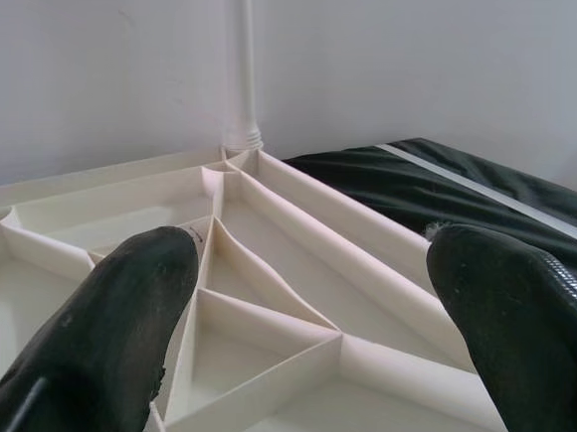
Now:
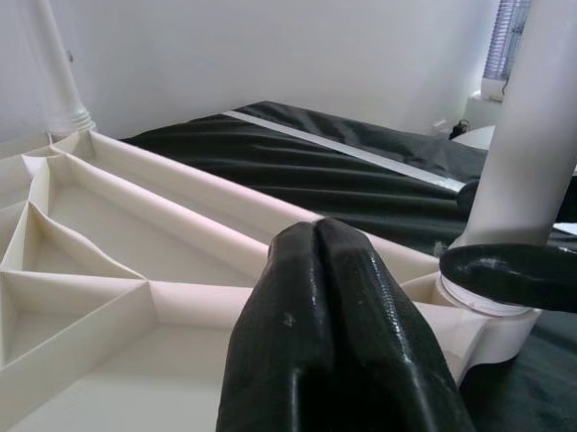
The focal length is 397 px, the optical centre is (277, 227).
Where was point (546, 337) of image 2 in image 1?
out of view
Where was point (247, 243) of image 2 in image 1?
[440, 309]
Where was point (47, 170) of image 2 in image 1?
[222, 185]
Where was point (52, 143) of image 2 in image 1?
[226, 158]
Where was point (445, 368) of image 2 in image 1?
on the gripper
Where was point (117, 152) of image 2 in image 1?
[283, 175]
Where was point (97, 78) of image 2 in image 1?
[272, 100]
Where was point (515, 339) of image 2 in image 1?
out of view
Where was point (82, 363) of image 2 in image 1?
[269, 408]
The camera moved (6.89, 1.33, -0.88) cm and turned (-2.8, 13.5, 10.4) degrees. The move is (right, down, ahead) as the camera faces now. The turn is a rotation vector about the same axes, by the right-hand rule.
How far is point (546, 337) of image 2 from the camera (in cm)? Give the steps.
Match in image 1: out of view, so can't triangulate
Depth by eye ≈ 23.2 cm
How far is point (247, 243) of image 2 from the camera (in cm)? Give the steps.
Match in image 1: (440, 309)
Lens distortion: small
Without the rotation = (440, 309) rotated by (2.8, -13.5, -10.4) degrees = (348, 264)
Parallax in x = 348 - 247 = 101 px
Pixels from centre = 348 - 277 = 71 px
Depth = (focal length * move right - pixels from centre * move ahead) / parallax = (397 * 6.89 - 71 * (-0.88)) / 101 = (2735.33 - (-62.48)) / 101 = 2797.81 / 101 = 27.7 cm
